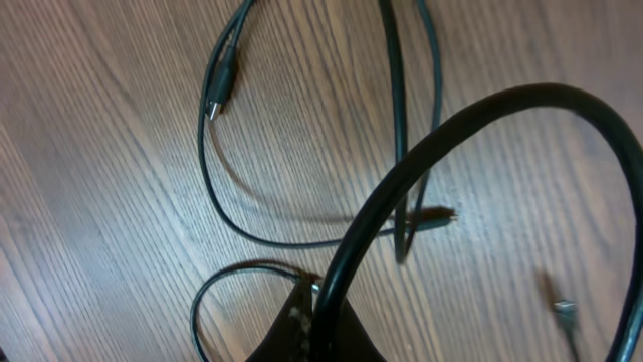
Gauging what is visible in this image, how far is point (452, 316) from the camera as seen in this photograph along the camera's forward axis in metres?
0.241

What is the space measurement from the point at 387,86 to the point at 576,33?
0.359 ft

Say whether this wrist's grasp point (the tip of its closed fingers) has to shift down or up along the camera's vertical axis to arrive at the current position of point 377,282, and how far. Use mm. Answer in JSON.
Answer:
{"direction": "down", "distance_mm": 41}

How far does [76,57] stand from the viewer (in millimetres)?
239

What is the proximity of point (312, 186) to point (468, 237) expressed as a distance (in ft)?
0.373

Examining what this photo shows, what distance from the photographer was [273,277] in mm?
258

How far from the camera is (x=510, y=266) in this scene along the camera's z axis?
22.5cm

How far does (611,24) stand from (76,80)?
1.160 feet

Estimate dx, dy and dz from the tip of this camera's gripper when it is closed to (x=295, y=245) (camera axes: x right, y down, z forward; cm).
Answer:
(-1.9, 1.4, 14.9)

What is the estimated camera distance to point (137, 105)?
24.1 cm

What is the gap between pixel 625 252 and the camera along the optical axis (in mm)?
210

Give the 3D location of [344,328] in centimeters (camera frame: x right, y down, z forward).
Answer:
(0.4, 2.9, 6.5)

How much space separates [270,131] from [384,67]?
87 millimetres

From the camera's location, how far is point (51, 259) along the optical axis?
291mm

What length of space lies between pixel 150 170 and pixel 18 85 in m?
0.123

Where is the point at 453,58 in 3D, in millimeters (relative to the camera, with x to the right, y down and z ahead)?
(80, -76, 199)

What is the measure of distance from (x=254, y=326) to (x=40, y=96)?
0.819ft

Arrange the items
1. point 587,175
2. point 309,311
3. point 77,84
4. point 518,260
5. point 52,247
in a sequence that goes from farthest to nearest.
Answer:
point 52,247 → point 77,84 → point 518,260 → point 587,175 → point 309,311

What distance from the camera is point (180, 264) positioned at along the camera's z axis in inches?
10.60

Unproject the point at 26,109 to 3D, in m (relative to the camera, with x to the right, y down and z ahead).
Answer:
(-0.236, -0.058, 0.257)

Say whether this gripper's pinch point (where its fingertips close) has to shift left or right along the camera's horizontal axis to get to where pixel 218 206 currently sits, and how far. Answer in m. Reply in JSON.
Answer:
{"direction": "left", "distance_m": 0.078}

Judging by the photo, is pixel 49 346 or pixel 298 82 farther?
pixel 49 346

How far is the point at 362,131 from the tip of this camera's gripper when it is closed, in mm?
144

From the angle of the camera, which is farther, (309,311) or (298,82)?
(298,82)

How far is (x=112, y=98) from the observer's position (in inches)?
9.56

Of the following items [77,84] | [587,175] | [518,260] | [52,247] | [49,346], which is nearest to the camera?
[587,175]

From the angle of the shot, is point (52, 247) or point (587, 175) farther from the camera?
point (52, 247)
